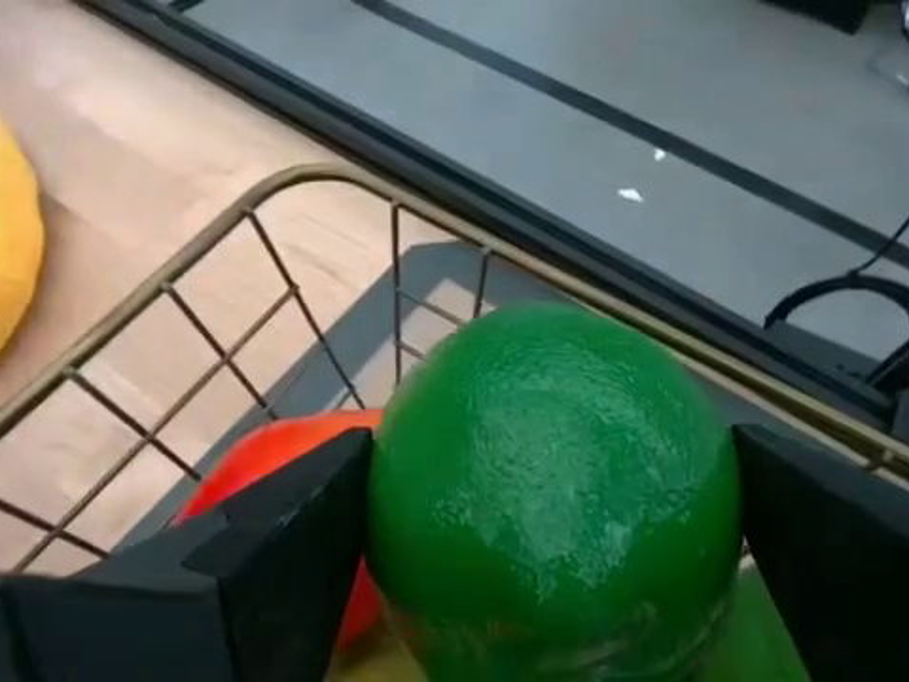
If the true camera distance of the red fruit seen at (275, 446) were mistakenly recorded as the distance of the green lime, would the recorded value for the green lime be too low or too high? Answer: too high
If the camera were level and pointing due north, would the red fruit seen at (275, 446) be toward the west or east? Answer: west
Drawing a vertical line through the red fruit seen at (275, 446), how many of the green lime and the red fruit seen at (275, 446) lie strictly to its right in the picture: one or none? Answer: one
